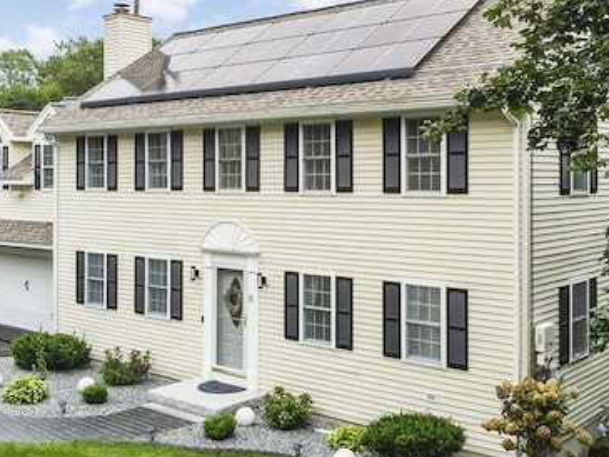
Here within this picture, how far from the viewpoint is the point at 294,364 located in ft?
48.4

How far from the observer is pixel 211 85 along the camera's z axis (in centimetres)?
1694

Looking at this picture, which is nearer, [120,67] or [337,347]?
[337,347]

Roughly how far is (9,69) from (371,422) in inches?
2404

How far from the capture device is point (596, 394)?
1408 centimetres

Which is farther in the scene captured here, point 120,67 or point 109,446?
point 120,67

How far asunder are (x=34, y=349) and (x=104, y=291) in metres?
2.11

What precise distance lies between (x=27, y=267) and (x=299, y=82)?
1224 centimetres

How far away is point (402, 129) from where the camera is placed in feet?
42.3

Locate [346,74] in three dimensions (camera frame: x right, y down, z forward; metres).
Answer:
(0.82, -3.02, 14.18)

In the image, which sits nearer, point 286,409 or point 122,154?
point 286,409

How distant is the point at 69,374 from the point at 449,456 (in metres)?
10.0

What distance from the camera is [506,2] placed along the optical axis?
946cm

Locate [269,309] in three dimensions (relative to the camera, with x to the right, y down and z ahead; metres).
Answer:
(-0.71, 1.64, 15.12)

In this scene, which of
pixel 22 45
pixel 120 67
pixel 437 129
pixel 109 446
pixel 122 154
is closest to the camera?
pixel 437 129

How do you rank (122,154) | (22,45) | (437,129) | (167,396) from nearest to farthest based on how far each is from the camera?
1. (437,129)
2. (167,396)
3. (122,154)
4. (22,45)

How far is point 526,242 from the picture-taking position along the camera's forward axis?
11.6 m

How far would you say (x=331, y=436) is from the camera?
41.6ft

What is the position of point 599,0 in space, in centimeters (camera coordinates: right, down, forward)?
(334, -257, 811)

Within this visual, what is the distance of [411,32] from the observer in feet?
48.7

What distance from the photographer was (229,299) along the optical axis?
16009 millimetres

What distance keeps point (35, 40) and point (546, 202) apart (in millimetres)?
61936

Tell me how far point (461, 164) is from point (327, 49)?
5111 millimetres
